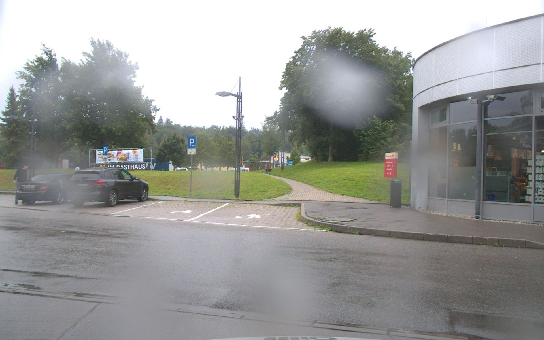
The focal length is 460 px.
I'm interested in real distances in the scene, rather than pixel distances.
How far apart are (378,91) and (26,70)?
42.0 metres

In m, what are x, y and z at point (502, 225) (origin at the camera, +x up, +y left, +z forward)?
(-1.41, -5.78, 11.69)

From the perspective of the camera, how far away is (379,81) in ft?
138

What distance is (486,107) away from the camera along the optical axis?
13949mm

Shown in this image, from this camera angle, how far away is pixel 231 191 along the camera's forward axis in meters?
25.8

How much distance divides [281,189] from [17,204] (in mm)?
13040

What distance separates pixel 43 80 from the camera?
55.0 meters

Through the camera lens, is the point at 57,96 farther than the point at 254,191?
Yes

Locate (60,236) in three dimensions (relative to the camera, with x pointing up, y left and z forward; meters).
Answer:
(-1.53, 5.01, 10.60)

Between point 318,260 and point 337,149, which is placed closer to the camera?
point 318,260

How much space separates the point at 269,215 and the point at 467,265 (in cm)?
897

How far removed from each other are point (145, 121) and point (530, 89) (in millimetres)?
46345

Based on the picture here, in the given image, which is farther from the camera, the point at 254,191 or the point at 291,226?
the point at 254,191

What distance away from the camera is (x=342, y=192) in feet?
77.1

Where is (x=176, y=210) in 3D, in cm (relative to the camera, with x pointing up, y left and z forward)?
(-163, 402, 1832)

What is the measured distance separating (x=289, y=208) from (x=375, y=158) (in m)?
24.4

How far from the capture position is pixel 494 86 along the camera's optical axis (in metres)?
13.3

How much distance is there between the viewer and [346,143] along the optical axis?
49661 millimetres

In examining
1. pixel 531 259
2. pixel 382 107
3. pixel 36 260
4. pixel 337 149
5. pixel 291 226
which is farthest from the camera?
pixel 337 149

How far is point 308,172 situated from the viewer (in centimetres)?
3832

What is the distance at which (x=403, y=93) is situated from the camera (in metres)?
43.5

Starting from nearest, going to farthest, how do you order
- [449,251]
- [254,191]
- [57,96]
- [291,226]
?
1. [449,251]
2. [291,226]
3. [254,191]
4. [57,96]

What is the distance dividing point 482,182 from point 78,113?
4597cm
